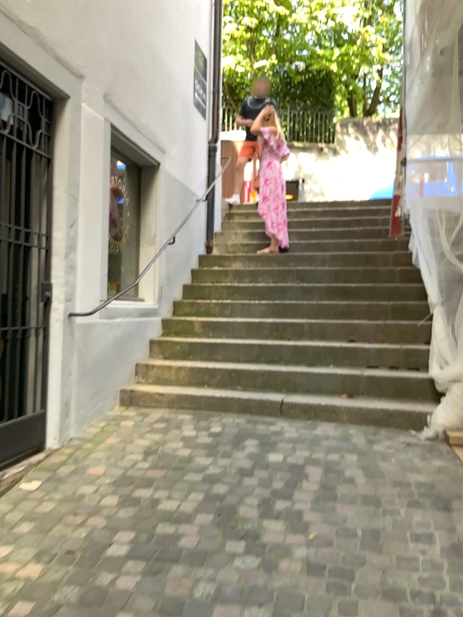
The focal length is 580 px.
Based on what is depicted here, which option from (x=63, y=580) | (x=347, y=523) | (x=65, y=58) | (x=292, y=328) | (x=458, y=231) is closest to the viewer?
(x=63, y=580)

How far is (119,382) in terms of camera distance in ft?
14.7

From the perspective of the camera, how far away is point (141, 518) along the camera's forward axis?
2.66 m

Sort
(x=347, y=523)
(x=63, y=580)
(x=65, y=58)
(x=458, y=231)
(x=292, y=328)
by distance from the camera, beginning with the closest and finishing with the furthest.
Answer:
(x=63, y=580), (x=347, y=523), (x=65, y=58), (x=458, y=231), (x=292, y=328)

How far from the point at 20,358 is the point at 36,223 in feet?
2.64

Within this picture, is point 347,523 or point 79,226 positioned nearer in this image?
point 347,523

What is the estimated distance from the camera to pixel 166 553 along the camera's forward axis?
2.37 metres

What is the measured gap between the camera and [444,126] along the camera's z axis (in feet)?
12.3

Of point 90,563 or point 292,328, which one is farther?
point 292,328

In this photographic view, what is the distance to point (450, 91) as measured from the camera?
12.1 feet

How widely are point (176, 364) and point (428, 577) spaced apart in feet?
9.61

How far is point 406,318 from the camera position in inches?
195

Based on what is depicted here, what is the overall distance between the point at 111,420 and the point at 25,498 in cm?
116

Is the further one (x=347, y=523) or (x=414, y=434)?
(x=414, y=434)

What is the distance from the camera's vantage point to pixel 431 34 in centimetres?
384

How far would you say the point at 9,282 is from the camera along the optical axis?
10.6ft

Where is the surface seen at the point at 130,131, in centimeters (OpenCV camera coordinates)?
(-81, -143, 466)

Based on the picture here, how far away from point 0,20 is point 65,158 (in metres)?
0.87

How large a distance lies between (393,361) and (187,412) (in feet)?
5.36

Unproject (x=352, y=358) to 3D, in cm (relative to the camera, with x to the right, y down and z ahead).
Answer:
(95, 39, 456)

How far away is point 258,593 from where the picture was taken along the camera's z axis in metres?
2.11

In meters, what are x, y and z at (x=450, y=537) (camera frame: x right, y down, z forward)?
(0.91, 0.95, 2.44)

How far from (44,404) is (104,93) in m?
2.16
